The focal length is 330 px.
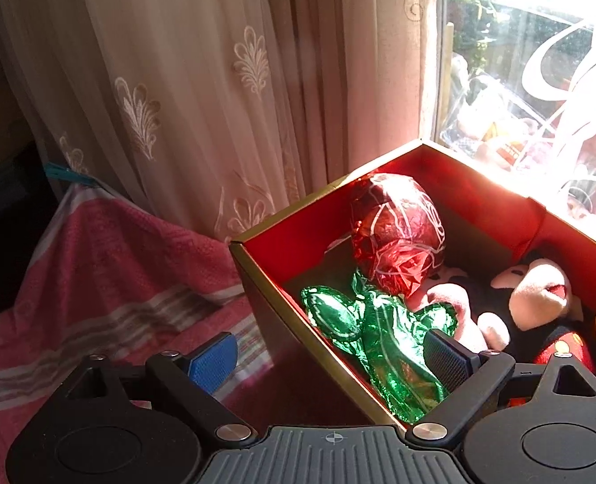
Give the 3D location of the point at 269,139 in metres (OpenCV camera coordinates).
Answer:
(-0.044, -0.151, 0.478)

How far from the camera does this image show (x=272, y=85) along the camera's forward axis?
44.6 cm

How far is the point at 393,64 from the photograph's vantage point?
1.497 feet

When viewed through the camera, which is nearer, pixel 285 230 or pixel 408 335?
pixel 408 335

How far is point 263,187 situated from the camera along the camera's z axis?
50.7 cm

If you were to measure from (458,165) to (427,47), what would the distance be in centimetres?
23.7

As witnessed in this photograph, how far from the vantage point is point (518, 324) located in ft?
0.826

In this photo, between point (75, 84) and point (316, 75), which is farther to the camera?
point (316, 75)

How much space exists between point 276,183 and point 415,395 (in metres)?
0.405

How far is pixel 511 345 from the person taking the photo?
24.9cm

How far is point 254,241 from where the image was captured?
281 millimetres

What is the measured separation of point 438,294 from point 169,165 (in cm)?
33.7

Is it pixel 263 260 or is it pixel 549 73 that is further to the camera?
pixel 549 73

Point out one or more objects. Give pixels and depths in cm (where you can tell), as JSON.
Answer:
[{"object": "pink striped cloth", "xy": [108, 273], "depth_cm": 41.9}, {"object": "Mickey plush", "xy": [536, 296], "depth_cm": 23.8}, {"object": "sunlit window", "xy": [564, 86]}, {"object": "red-lined cardboard box", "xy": [282, 247], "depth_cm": 30.4}]

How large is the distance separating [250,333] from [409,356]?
0.327 meters

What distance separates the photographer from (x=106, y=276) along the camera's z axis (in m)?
0.418

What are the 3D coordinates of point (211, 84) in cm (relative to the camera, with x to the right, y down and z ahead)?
(-10.9, -19.3, 36.9)

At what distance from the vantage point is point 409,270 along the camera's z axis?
27.4 cm
